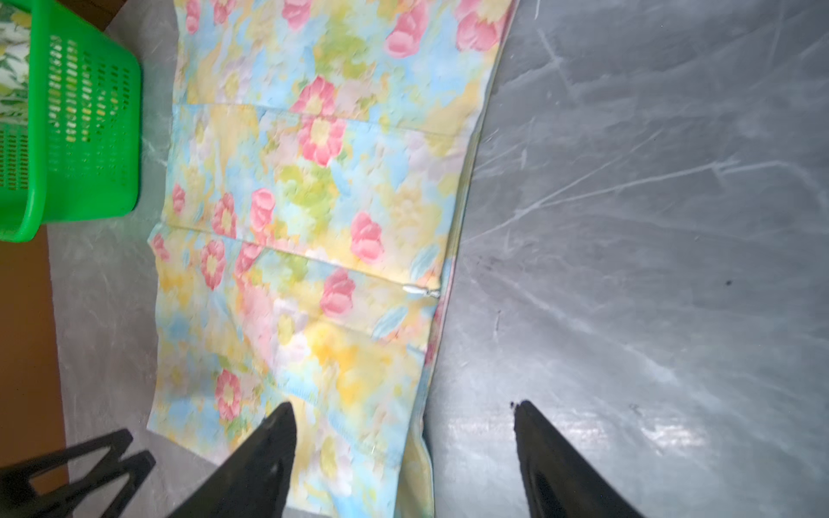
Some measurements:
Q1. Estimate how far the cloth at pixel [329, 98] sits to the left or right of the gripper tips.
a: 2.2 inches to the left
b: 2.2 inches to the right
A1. a

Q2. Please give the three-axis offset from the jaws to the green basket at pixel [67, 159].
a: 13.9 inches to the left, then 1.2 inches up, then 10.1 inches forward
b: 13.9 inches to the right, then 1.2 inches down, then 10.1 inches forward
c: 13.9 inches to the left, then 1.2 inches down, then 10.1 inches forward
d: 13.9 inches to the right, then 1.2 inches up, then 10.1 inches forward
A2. a

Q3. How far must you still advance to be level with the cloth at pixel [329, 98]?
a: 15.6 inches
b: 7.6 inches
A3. b

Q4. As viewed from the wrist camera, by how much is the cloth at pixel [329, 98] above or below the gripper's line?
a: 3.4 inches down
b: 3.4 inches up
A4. b

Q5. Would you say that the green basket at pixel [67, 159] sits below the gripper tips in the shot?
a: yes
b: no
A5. b

